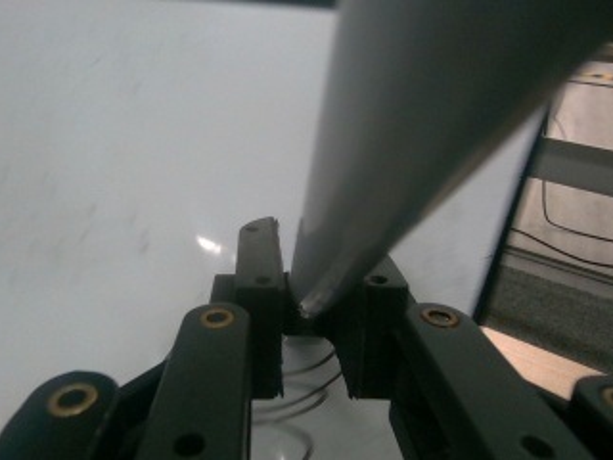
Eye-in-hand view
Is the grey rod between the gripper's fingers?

Yes

Give me the range from the camera to the point at (301, 382). (Unit: centimetres) Answer in JSON.

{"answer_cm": 11.2}

How far into the scene is the spot at pixel (8, 382), counting from the camera, in centimetres? Answer in JSON.

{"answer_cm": 13.6}

Tell me how far into the scene the spot at pixel (92, 165) sits, measured from the camera. (Unit: centimetres) Answer in JSON.

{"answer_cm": 16.0}

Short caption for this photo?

Gripper holding a grey rod

How far is the whiteboard at (52, 173) from where the picture was taken, in centimetres? Answer in JSON.

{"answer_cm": 16.4}

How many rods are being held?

Just one

